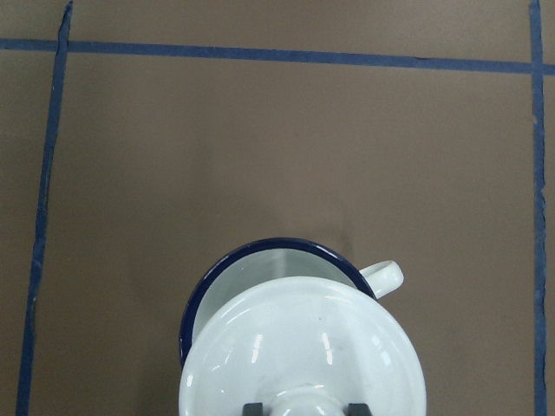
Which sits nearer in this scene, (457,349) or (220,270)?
(220,270)

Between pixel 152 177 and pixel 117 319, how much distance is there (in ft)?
0.375

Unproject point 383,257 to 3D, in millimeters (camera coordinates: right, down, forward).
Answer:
(83, 37, 317)

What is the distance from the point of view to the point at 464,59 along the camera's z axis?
33.4cm

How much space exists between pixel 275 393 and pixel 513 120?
0.293 metres

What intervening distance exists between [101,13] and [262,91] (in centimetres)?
15.2

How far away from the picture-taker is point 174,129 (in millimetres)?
328

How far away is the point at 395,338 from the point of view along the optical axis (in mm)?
169

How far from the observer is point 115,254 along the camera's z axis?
318 millimetres

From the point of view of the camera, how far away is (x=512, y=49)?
0.335m

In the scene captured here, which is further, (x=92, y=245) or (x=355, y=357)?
(x=92, y=245)

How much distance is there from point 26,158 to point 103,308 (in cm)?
13.8

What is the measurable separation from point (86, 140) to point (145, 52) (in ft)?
0.288

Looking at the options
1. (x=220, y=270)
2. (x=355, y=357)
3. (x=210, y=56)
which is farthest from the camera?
(x=210, y=56)

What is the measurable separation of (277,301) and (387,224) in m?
0.176

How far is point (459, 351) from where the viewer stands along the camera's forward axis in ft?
1.017

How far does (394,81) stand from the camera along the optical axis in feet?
1.089

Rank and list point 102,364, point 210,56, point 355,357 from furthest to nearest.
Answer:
point 210,56 > point 102,364 > point 355,357

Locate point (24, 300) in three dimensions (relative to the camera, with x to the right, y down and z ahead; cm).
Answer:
(-19.8, 7.0, 31.4)

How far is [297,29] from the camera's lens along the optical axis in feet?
1.105

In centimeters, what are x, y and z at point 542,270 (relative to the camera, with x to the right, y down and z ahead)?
(20.8, 4.8, 31.6)

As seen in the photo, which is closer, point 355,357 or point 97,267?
point 355,357

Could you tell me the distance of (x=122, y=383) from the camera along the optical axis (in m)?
0.307
